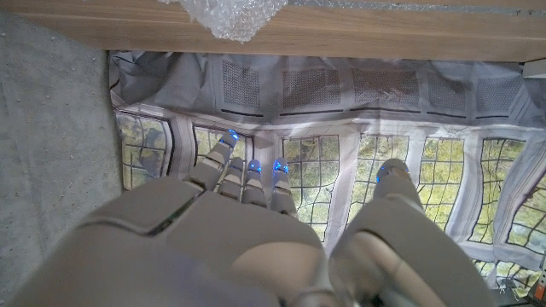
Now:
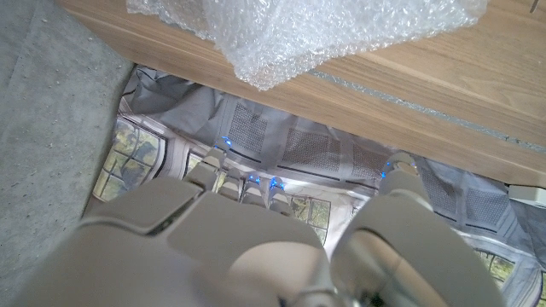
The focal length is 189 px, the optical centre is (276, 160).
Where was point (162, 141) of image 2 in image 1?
[164, 123]
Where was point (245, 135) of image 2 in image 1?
[240, 92]
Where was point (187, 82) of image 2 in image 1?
[166, 54]
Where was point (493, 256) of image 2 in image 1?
[504, 140]
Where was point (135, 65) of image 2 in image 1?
[107, 52]
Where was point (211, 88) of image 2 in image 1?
[191, 53]
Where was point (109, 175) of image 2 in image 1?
[131, 168]
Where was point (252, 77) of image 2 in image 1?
[231, 30]
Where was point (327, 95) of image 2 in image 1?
[314, 24]
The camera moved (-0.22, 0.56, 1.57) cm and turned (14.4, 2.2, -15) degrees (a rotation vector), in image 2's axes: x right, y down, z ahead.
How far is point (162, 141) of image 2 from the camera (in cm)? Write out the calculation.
In image 1: (164, 123)
Lens distortion: small
Without the rotation = (164, 123) rotated by (-14.4, -2.2, 15) degrees = (165, 142)
Shift in x = 165 − 162 = 3 px, too small to triangulate
Depth by eye ≈ 52.0 cm
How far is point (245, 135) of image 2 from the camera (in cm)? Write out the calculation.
In image 1: (240, 92)
Lens distortion: small
Without the rotation = (240, 92) rotated by (-14.4, -2.2, 15) degrees = (247, 134)
Shift in x = 247 − 245 = 2 px, too small to triangulate
Depth by eye ≈ 57.6 cm
